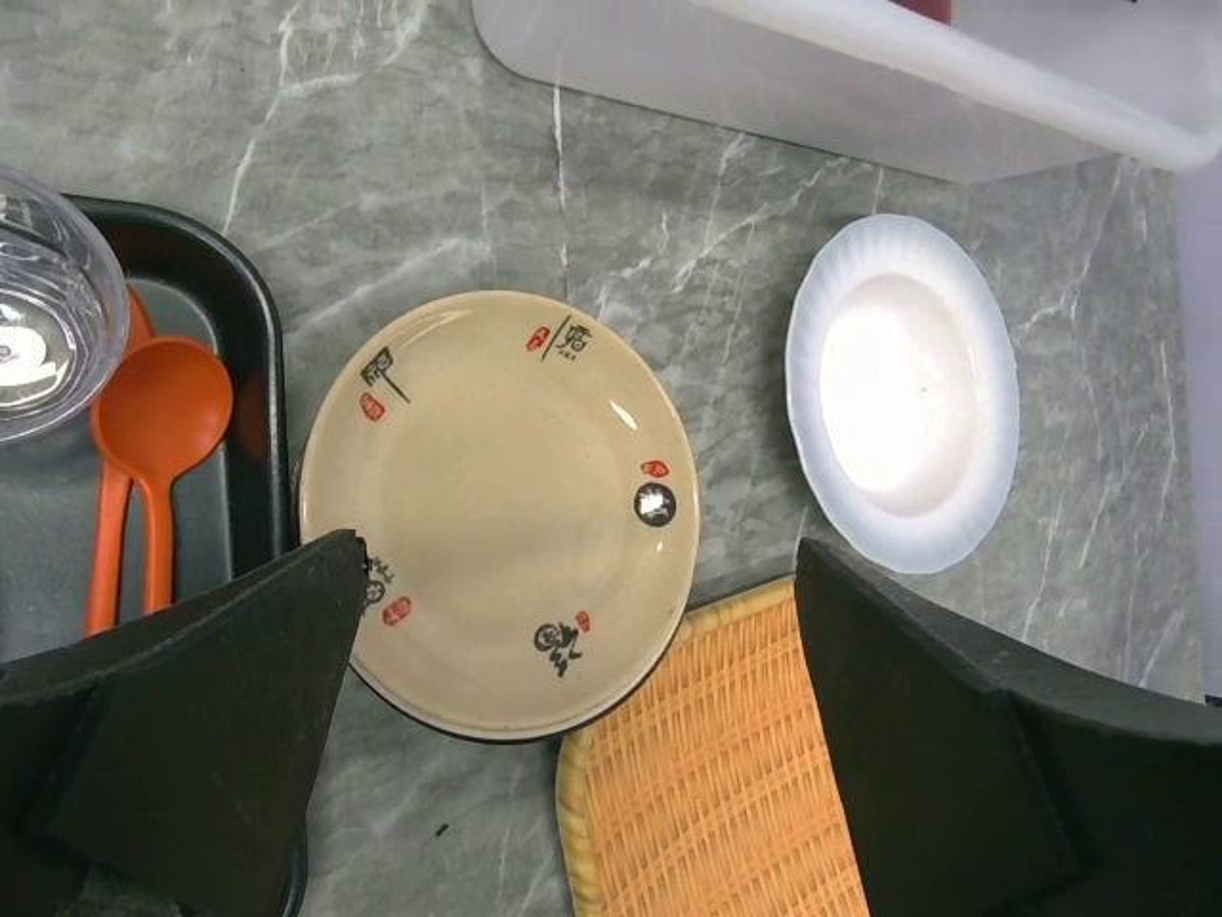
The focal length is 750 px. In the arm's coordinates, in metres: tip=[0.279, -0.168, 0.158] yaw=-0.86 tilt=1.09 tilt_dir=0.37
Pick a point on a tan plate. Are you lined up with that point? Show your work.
Tan plate: pixel (499, 444)
Where the gripper would land, going straight down: (398, 546)
Error right in the image ≈ 0.036 m
Error up in the image ≈ 0.037 m
Image right, in the arm's axes = (cos(yaw), sin(yaw)) = (cos(-0.86), sin(-0.86)) = (0.652, -0.758)
Image up, in the arm's axes = (-sin(yaw), cos(yaw)) = (0.758, 0.652)
Move = error right × image right + error up × image up = 0.036 × (0.652, -0.758) + 0.037 × (0.758, 0.652) = (0.052, -0.003) m
Goal = tip + move = (0.279, -0.168) + (0.052, -0.003) = (0.331, -0.171) m
Distance to move = √(0.052² + (-0.003)²) = 0.052 m
Lined up (within 0.02 m)? 0.052 ≥ 0.02, so no
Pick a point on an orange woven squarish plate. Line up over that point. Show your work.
Orange woven squarish plate: pixel (697, 797)
Where the gripper would land, going straight down: (398, 546)
Error right in the image ≈ 0.144 m
Error up in the image ≈ -0.109 m
Image right, in the arm's axes = (cos(yaw), sin(yaw)) = (cos(-0.86), sin(-0.86)) = (0.652, -0.758)
Image up, in the arm's axes = (-sin(yaw), cos(yaw)) = (0.758, 0.652)
Move = error right × image right + error up × image up = 0.144 × (0.652, -0.758) + (-0.109) × (0.758, 0.652) = (0.011, -0.180) m
Goal = tip + move = (0.279, -0.168) + (0.011, -0.180) = (0.290, -0.348) m
Distance to move = √(0.011² + (-0.180)²) = 0.180 m
Lined up already (within 0.02 m)? 0.180 ≥ 0.02, so no
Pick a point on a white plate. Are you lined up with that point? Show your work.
White plate: pixel (902, 381)
Where the gripper would land, going straight down: (398, 546)
Error right in the image ≈ 0.281 m
Error up in the image ≈ 0.095 m
Image right, in the arm's axes = (cos(yaw), sin(yaw)) = (cos(-0.86), sin(-0.86)) = (0.652, -0.758)
Image up, in the arm's axes = (-sin(yaw), cos(yaw)) = (0.758, 0.652)
Move = error right × image right + error up × image up = 0.281 × (0.652, -0.758) + 0.095 × (0.758, 0.652) = (0.255, -0.151) m
Goal = tip + move = (0.279, -0.168) + (0.255, -0.151) = (0.534, -0.319) m
Distance to move = √(0.255² + (-0.151)²) = 0.296 m
Lined up (within 0.02 m)? 0.296 ≥ 0.02, so no
